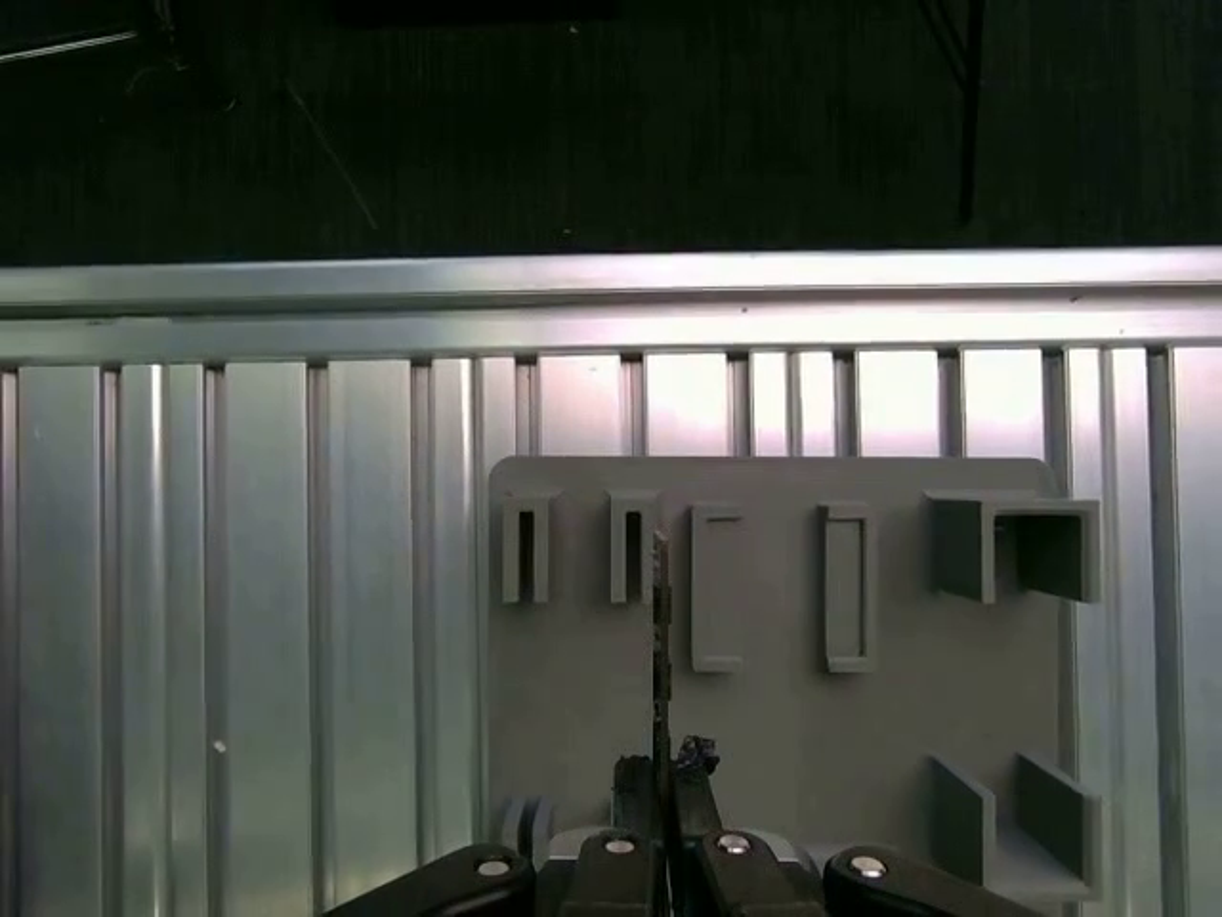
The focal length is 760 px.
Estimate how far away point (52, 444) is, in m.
0.281
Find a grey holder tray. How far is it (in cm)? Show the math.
Pixel: (871, 660)
Edges: (489, 680), (1070, 680)
Size in pixels = 1070 - 489 = 581 px
Real size ≈ 21.5 cm
Depth = focal length * real size / size in pixels = 760 * 21.5 / 581 = 28.1 cm
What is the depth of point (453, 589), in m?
0.281
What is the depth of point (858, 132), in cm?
109.5
